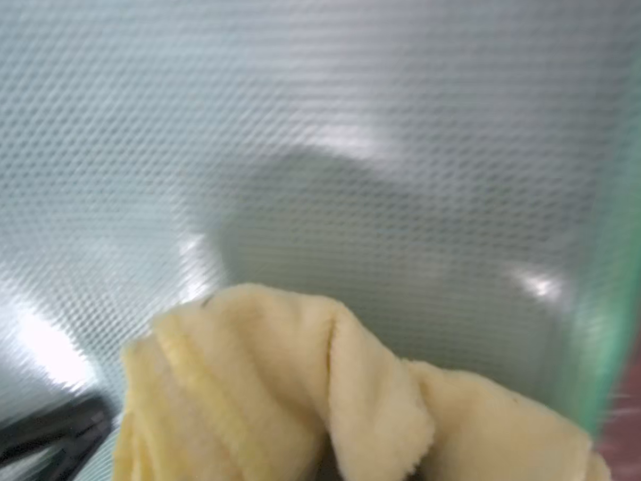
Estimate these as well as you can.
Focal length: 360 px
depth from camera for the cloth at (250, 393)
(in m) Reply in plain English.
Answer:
The distance between the lens and the cloth at (250, 393) is 0.080 m.
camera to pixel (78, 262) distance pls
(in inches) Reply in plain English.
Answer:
Along the camera's viewing axis, pixel (78, 262) is 4.8 in out.
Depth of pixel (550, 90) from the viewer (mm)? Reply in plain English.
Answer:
In this image, the depth of pixel (550, 90) is roughly 69 mm.
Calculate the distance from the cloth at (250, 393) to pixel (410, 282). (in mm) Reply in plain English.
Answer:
From the cloth at (250, 393) to pixel (410, 282) it is 47 mm.
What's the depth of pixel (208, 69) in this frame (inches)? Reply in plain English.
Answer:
Pixel (208, 69) sits 3.5 in from the camera.
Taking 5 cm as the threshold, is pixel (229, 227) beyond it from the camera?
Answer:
Yes.
